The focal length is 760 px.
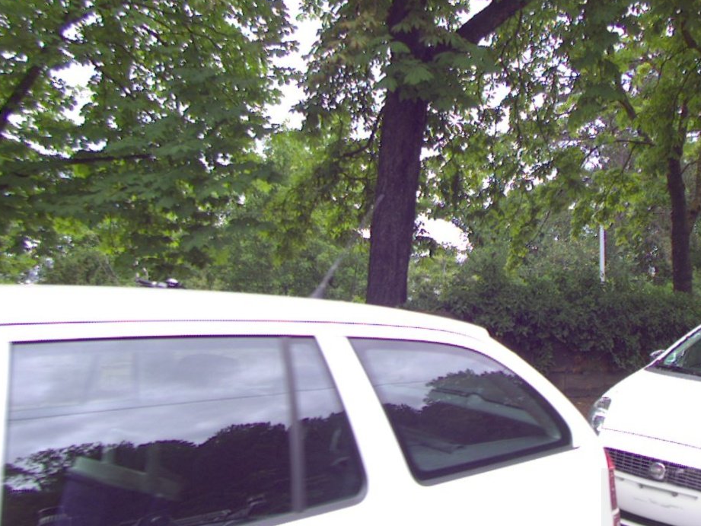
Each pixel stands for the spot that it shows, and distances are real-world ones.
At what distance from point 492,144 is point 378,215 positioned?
10.4 feet

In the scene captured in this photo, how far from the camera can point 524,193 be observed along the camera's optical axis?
41.7ft

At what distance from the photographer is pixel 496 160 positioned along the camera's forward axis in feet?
36.6

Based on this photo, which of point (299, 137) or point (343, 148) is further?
point (343, 148)

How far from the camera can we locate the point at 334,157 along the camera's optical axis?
11214mm

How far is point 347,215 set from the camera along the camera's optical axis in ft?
42.1

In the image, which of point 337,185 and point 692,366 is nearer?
point 692,366

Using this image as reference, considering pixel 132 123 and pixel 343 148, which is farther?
pixel 343 148

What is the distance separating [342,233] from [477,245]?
3000 cm

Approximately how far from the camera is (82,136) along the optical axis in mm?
9515

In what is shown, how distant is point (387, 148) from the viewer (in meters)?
8.67

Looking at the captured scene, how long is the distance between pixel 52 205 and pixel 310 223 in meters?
5.34

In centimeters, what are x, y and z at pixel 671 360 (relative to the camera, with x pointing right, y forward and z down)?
(214, 493, 63)

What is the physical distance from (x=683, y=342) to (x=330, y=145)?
680cm

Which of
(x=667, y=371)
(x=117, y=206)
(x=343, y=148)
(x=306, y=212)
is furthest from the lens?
(x=306, y=212)

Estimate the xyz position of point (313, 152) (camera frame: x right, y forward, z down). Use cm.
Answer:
(-56, 1182, -163)

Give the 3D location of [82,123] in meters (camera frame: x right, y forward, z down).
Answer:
(-3.25, 9.47, -1.62)

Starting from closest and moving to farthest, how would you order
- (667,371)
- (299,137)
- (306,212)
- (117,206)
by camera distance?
1. (667,371)
2. (117,206)
3. (299,137)
4. (306,212)

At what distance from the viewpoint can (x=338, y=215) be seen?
12885 millimetres

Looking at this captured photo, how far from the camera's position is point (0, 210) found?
901 centimetres

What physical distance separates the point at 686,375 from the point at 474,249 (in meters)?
33.3

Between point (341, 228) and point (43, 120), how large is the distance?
487 centimetres

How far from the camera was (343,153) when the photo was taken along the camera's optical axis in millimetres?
11132
